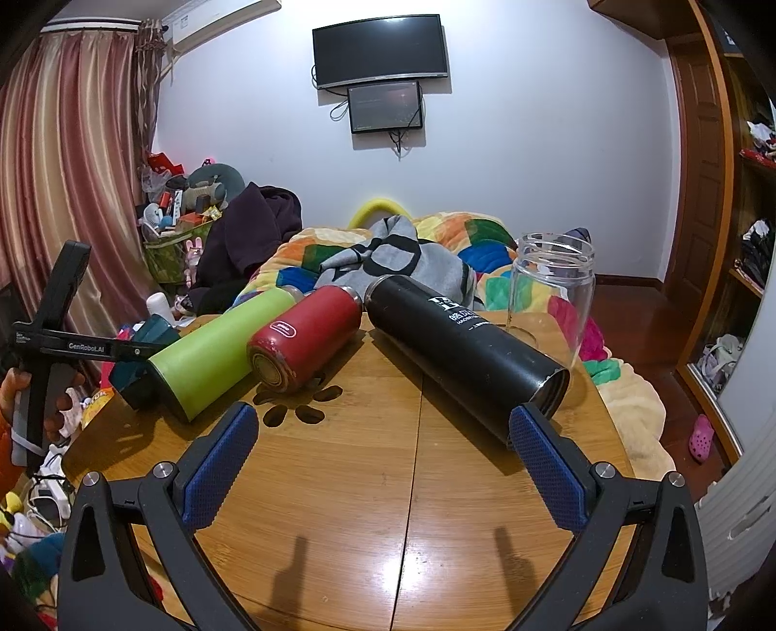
Query: How wide is the red bottle at x=286, y=351 where the fingers would close on it?
1. 0.059 metres
2. 0.029 metres
3. 0.041 metres
4. 0.020 metres
Result: 1.
Query: Report the depth value at the red bottle at x=286, y=351.
1. 0.803 metres
2. 0.234 metres
3. 0.433 metres
Result: 2.
Query: Not the pixel distance, the real one: how far is the grey cloth at x=394, y=250 from the red bottle at x=286, y=351?
1. 0.424 metres
2. 0.093 metres
3. 0.198 metres
4. 0.044 metres
Result: 1.
